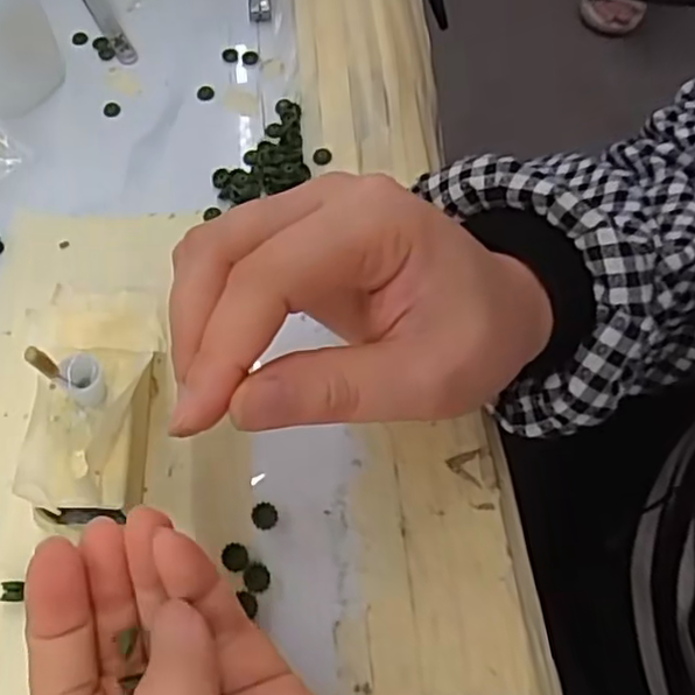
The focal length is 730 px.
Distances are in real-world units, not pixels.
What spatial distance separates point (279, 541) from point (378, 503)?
3.7 centimetres

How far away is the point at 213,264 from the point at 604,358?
5.43 inches

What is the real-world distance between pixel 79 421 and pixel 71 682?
0.082 metres

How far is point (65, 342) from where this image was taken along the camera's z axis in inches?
9.66

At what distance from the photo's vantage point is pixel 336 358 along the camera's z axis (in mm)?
192

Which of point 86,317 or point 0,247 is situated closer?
point 86,317

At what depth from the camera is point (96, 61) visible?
1.162ft

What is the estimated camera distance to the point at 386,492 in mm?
267

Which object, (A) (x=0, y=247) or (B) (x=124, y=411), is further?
(A) (x=0, y=247)

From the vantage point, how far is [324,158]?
1.088 ft

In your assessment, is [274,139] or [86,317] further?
[274,139]

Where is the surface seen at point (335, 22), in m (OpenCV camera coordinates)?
(-0.008, -0.162, 0.364)

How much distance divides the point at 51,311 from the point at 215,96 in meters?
0.153

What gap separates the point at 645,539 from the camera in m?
0.378

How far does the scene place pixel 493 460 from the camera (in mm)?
275

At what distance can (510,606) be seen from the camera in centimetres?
25.4

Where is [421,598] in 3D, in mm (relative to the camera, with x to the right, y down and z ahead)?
(21, 81, 252)

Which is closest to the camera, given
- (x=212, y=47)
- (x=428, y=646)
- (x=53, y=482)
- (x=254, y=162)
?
(x=53, y=482)

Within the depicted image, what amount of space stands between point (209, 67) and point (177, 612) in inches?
10.77

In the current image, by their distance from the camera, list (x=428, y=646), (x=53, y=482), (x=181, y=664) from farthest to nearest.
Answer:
(x=428, y=646)
(x=53, y=482)
(x=181, y=664)

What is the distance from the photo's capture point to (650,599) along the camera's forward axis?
0.370 metres

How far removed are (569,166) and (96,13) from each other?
248 mm

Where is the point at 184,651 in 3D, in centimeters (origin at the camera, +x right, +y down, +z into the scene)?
(-3.8, 6.8, 16.5)
